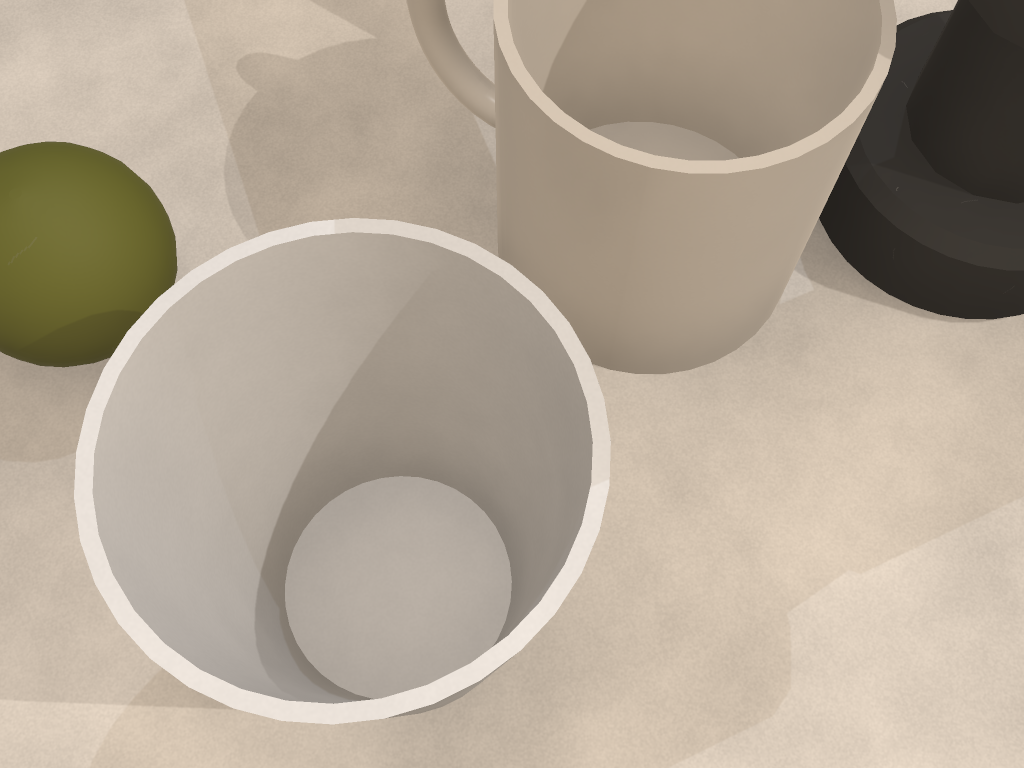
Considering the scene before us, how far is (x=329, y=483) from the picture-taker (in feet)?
0.902

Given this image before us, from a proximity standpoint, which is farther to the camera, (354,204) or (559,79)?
(354,204)

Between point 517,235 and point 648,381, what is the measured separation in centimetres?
5.6

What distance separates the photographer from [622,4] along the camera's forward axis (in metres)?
0.282

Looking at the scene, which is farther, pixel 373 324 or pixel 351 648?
pixel 351 648

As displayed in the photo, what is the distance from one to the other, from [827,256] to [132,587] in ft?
0.704

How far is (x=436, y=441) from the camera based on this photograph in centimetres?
26.5

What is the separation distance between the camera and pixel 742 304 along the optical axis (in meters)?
0.273

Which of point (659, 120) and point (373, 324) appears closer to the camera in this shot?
point (373, 324)

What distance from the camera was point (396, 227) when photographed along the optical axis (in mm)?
200

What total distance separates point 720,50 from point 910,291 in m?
0.082

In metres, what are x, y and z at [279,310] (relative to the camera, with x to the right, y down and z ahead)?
(-0.045, -0.014, 0.214)

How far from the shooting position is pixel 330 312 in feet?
0.722

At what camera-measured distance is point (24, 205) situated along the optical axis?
10.04 inches

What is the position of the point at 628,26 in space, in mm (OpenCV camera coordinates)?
(31, -94, 290)

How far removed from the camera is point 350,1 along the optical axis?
0.352 m

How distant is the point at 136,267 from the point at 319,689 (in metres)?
0.111
